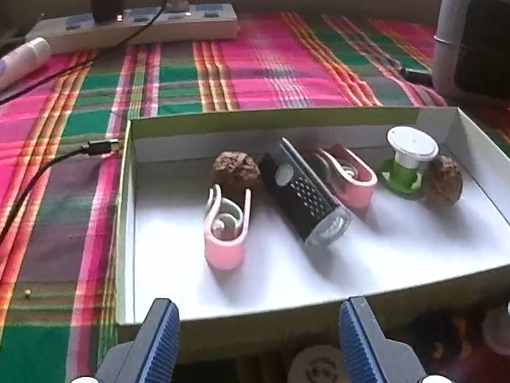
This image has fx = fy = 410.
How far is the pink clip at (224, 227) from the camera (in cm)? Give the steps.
Real size ≈ 2.3 cm
Edge pixels: (203, 225), (247, 231)
Apparent size = √((247 − 203)² + (231 − 225)²) = 44 px
Distance from the camera = focal length × real size / apparent size = 410 × 2.3 / 44 = 21.4 cm
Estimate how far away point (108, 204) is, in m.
0.24
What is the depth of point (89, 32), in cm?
41.1
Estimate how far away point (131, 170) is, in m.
0.23
